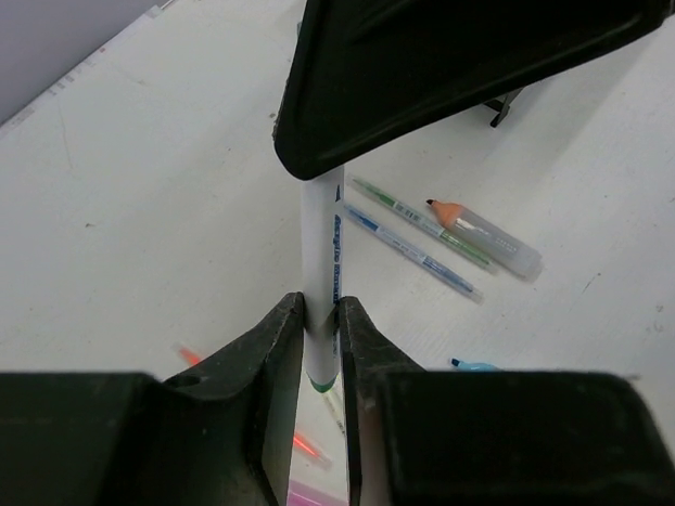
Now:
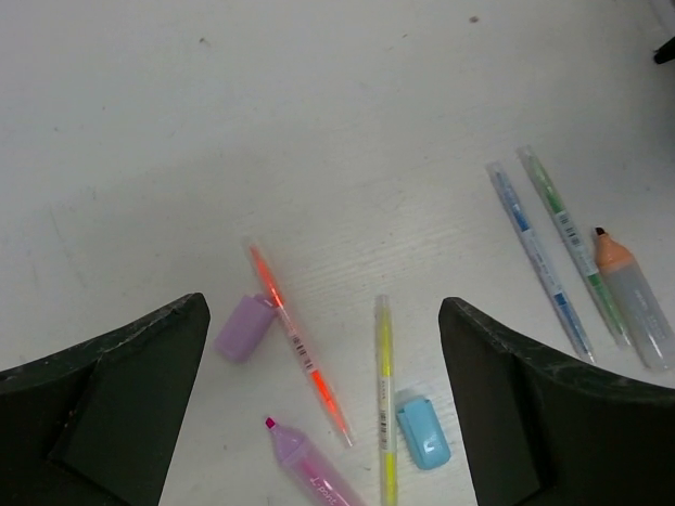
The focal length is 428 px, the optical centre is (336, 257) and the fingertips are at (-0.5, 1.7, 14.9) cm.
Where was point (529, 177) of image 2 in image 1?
[363, 195]
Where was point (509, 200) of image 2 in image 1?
[355, 215]
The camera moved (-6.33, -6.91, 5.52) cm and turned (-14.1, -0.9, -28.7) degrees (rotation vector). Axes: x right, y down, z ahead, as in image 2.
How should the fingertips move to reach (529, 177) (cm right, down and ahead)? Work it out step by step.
Match in image 1: (363, 195)
Lens distortion: small
Corrected for the turn = (363, 195) rotated by (14.1, 0.9, 28.7) degrees = (427, 110)
Parallax in x = 427 - 529 = -102 px
Pixels from centre = 427 - 336 = 91 px
Depth = (focal length × move right - pixels from centre × move ahead) / parallax = (428 × (-6.33) - 91 × 5.52) / (-102) = (-2709.24 - 502.32) / (-102) = -3211.56 / (-102) = 31.5 cm
Right of the camera = (x - centre x) × depth / focal length = (529 - 336) × 31.5 / 428 = 14.2 cm
Down from the camera = (y - centre y) × depth / focal length = (177 - 257) × 31.5 / 428 = -5.9 cm
Offset = (right, down, depth) - fingertips = (14.2, -5.9, 31.5) - (-0.5, 1.7, 14.9) = (14.7, -7.6, 16.6) cm
Is that point where the fingertips would close? no
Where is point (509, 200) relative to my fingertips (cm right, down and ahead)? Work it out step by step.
Match in image 1: (355, 215)
Lens distortion: small
Corrected for the turn = (355, 215) rotated by (14.1, 0.9, 28.7) degrees = (408, 125)
Parallax in x = 408 - 509 = -101 px
Pixels from centre = 408 - 336 = 72 px
Depth = (focal length × move right - pixels from centre × move ahead) / parallax = (428 × (-6.33) - 72 × 5.52) / (-101) = (-2709.24 - 397.44) / (-101) = -3106.68 / (-101) = 30.8 cm
Right of the camera = (x - centre x) × depth / focal length = (509 - 336) × 30.8 / 428 = 12.4 cm
Down from the camera = (y - centre y) × depth / focal length = (200 - 257) × 30.8 / 428 = -4.1 cm
Offset = (right, down, depth) - fingertips = (12.4, -4.1, 30.8) - (-0.5, 1.7, 14.9) = (12.9, -5.8, 15.9) cm
Is that point where the fingertips would close? no
